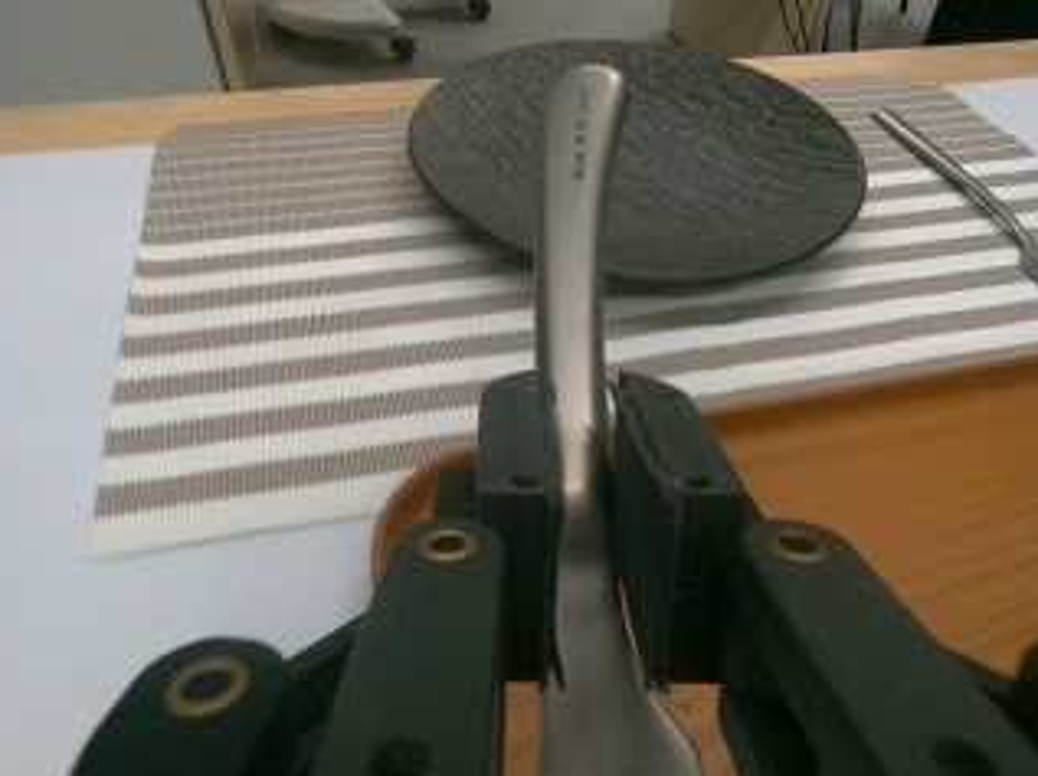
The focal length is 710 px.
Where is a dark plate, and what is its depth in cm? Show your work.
Position in the image: (738, 181)
Opposite edges: (409, 141), (862, 182)
Span in pixels = sqrt((862 - 409)^2 + (182 - 141)^2) = 455 px
Physical span: about 20.1 cm
Depth = focal length * physical span / span in pixels = 710 * 20.1 / 455 = 31.4 cm
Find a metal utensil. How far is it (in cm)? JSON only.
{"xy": [613, 738], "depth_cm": 7.7}
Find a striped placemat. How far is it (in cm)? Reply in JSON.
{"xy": [329, 319], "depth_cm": 27.2}
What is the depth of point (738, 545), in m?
0.07
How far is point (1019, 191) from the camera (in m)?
0.35
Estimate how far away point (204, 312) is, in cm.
27.3
